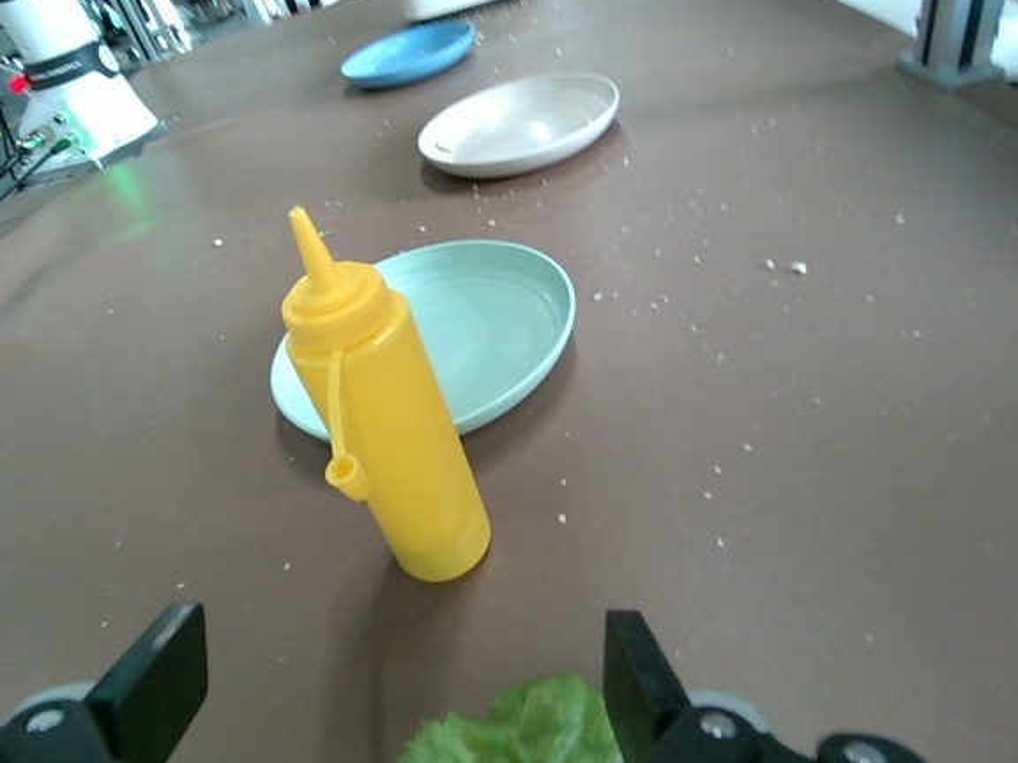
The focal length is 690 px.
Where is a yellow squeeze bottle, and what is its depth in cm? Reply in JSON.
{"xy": [356, 350], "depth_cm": 23.4}
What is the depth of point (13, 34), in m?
0.966
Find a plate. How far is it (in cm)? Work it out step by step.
Position in the image: (516, 126)
Opposite edges: (423, 154), (618, 98)
Span in pixels = sqrt((618 - 423)**2 + (154 - 98)**2) = 203 px
Real span ~ 19.1 cm
Depth = focal length * real span / span in pixels = 690 * 19.1 / 203 = 64.9 cm
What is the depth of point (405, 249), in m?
0.574
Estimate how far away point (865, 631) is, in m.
0.252
